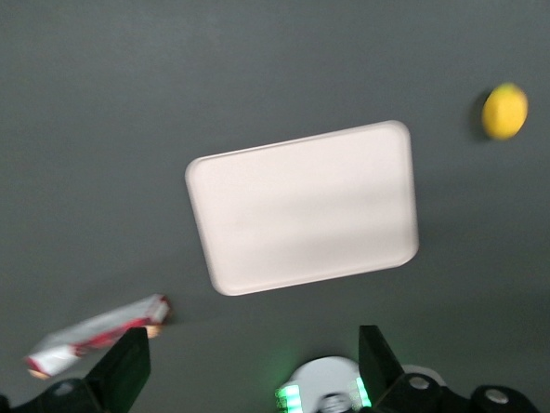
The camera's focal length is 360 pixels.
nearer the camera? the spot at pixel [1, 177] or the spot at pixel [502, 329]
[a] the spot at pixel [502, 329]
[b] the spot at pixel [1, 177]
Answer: b
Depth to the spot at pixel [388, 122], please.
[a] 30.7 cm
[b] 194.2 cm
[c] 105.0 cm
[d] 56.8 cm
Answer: d
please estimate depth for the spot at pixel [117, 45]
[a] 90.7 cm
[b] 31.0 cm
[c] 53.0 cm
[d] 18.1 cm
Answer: c
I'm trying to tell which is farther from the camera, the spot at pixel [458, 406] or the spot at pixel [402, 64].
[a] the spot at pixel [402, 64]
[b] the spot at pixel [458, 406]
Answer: a
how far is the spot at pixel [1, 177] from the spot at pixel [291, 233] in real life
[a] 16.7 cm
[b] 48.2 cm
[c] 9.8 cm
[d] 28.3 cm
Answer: b
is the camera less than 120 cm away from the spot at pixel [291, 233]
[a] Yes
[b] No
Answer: a
